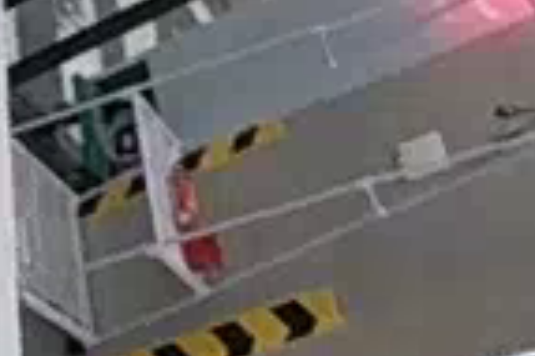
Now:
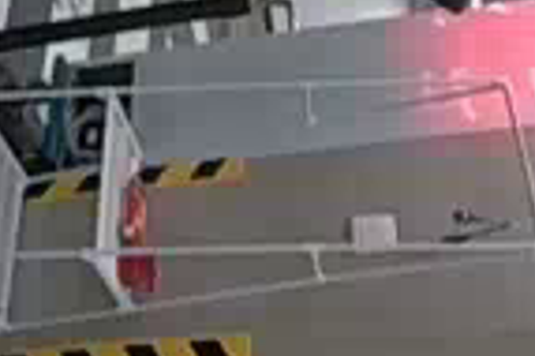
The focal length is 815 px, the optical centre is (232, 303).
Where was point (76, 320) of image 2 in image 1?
[157, 317]
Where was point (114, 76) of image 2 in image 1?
[131, 77]
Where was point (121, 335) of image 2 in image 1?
[203, 319]
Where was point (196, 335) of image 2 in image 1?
[275, 300]
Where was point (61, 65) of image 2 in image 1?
[80, 82]
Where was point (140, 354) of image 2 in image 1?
[226, 332]
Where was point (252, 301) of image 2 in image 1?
[320, 253]
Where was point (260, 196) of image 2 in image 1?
[301, 151]
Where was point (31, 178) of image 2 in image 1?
[81, 195]
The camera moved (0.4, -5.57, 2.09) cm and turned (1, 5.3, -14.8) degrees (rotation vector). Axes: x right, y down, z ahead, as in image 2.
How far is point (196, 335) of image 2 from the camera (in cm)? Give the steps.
In image 1: (275, 300)
Lens distortion: small
Without the rotation = (275, 300) rotated by (-1, -5.3, 14.8) degrees = (198, 315)
Shift in y = 315 − 335 = -20 px
Pixels from centre = 315 − 303 = 12 px
Depth = (focal length × move down − pixels from centre × move ahead) / shift = (815 × (-5.57) − 12 × 2.09) / (-20) = (-4539.55 − 25.08) / (-20) = -4564.63 / (-20) = 228.2 cm
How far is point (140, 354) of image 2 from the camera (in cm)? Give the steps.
In image 1: (226, 332)
Lens distortion: small
Without the rotation = (226, 332) rotated by (-1, -5.3, 14.8) degrees = (142, 334)
Shift in y = 334 − 354 = -20 px
Pixels from centre = 334 − 303 = 31 px
Depth = (focal length × move down − pixels from centre × move ahead) / shift = (815 × (-5.57) − 31 × 2.09) / (-20) = (-4539.55 − 64.79) / (-20) = -4604.34 / (-20) = 230.2 cm
